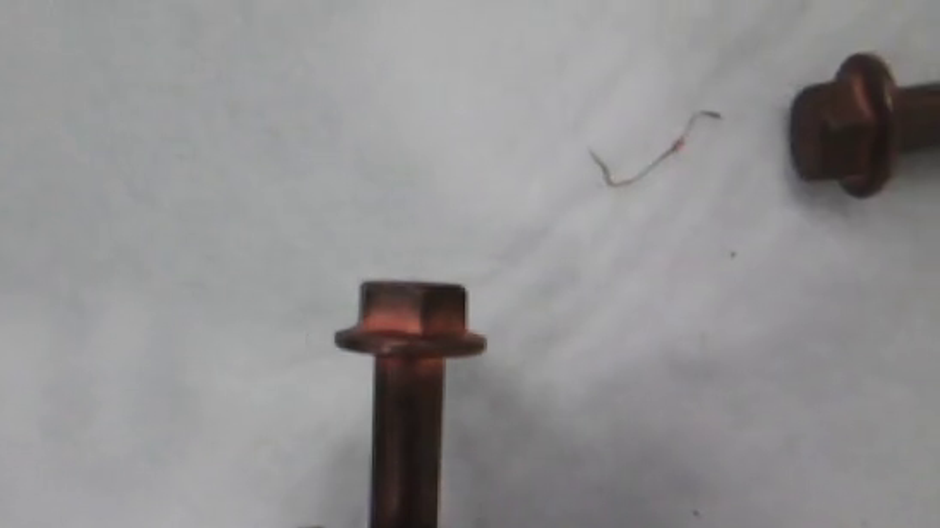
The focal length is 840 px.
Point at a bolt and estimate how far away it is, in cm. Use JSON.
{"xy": [855, 120], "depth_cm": 12.6}
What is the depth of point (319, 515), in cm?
15.2
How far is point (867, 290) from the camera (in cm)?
13.0
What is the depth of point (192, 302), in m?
0.151
